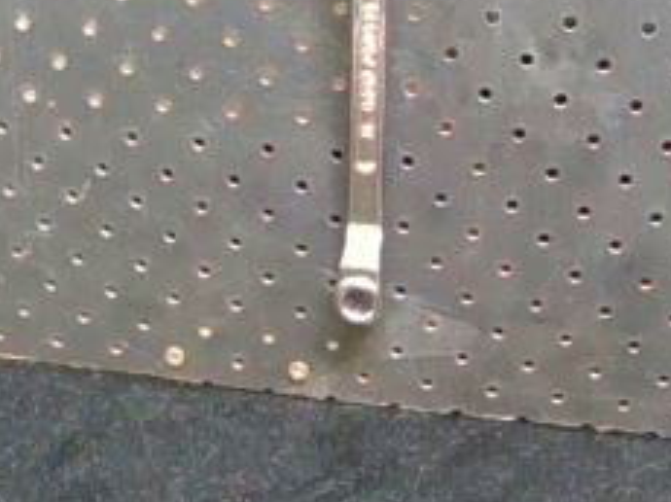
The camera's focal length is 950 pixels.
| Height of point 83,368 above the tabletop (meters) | 0.000 |
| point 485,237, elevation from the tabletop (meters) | 0.077 |
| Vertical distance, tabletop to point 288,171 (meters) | 0.096 |
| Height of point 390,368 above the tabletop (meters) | 0.018 |
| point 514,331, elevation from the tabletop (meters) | 0.040 |
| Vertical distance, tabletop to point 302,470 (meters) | 0.000 |
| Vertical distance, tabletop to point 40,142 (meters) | 0.099 |
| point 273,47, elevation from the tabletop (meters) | 0.141 |
